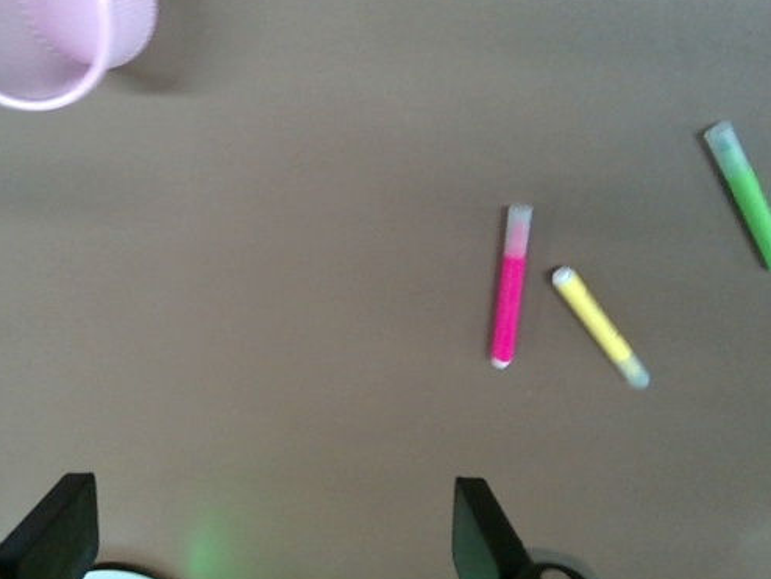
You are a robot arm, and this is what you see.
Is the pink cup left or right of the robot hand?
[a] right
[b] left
[b] left
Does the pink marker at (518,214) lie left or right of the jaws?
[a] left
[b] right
[b] right
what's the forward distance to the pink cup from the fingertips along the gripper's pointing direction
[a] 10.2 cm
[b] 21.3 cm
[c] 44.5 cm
[b] 21.3 cm
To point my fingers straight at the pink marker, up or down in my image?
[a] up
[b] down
[a] up
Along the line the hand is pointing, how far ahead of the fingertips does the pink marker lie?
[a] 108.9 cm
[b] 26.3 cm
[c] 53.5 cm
[b] 26.3 cm
